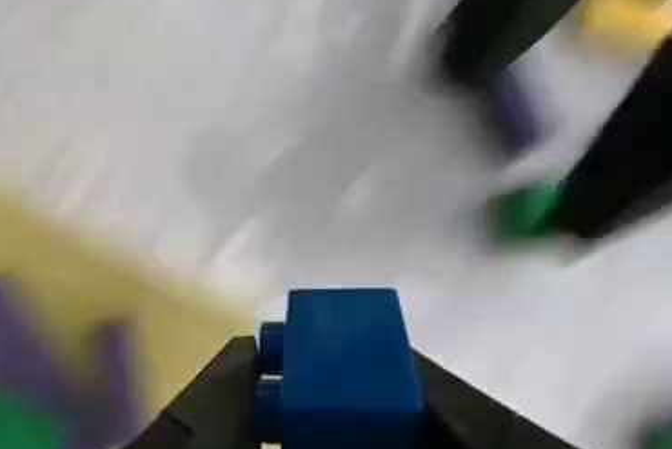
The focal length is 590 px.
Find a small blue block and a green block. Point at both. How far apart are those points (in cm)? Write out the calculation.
Small blue block: at (353, 391), depth: about 8.1 cm
Green block: at (9, 444), depth: about 20.0 cm
Offset across the image: about 10.5 cm
Depth offset = 20.0 - 8.1 = 11.9 cm
Total distance = sqrt(offset across the image^2 + depth offset^2) = sqrt(10.5^2 + 11.9^2) = 15.9 cm
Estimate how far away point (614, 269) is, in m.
0.302
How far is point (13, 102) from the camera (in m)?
0.236
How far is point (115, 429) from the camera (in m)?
0.228
